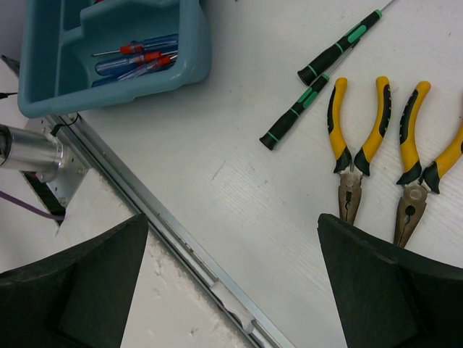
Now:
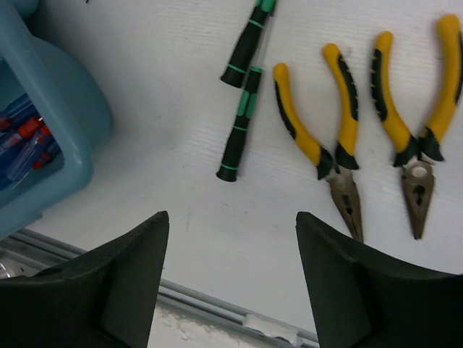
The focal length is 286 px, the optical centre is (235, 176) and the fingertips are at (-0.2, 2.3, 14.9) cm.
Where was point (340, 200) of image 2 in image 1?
[343, 195]
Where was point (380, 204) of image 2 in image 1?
[374, 214]
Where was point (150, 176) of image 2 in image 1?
[209, 126]
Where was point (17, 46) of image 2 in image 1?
out of view
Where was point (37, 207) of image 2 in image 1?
[133, 89]
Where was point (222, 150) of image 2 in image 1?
[274, 122]
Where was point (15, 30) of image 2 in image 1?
out of view
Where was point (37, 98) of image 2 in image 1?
[185, 28]
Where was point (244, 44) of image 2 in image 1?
[325, 56]
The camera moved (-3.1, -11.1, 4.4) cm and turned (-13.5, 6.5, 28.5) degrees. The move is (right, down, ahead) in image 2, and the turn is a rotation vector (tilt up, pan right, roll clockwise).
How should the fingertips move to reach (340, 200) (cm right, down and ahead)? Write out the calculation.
Same point in image 1: (343, 195)
Lens distortion: small
Without the rotation = (343, 195) rotated by (13.5, -6.5, -28.5) degrees = (291, 84)
Parallax in y = 84 - 200 = -116 px
Pixels from centre = 84 - 176 = -92 px
Depth = (focal length · move down - pixels from centre · move ahead) / parallax = (286 · (-11.1) - (-92) · 4.4) / (-116) = (-3174.6 - (-404.8)) / (-116) = -2769.8 / (-116) = 23.9 cm
Right of the camera = (x - centre x) · depth / focal length = (340 - 235) · 23.9 / 286 = 8.8 cm
Down from the camera = (y - centre y) · depth / focal length = (200 - 176) · 23.9 / 286 = 2.0 cm
From the fingertips = (right, down, depth) - fingertips = (8.8, 2.0, 23.9) - (-0.2, 2.3, 14.9) = (9.0, -0.3, 9.0) cm
Between the fingers? no
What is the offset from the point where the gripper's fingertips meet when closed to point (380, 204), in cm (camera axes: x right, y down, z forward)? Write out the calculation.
Same point in image 1: (374, 214)
Lens distortion: small
Without the rotation = (374, 214) rotated by (13.5, -6.5, -28.5) degrees = (325, 87)
Parallax in y = 87 - 204 = -117 px
Pixels from centre = 87 - 176 = -89 px
Depth = (focal length · move down - pixels from centre · move ahead) / parallax = (286 · (-11.1) - (-89) · 4.4) / (-117) = (-3174.6 - (-391.6)) / (-117) = -2783 / (-117) = 23.8 cm
Right of the camera ≈ 12.2 cm
Down from the camera ≈ 2.4 cm
From the fingertips = (right, down, depth) - fingertips = (12.2, 2.4, 23.8) - (-0.2, 2.3, 14.9) = (12.4, 0.1, 8.9) cm
Between the fingers? no
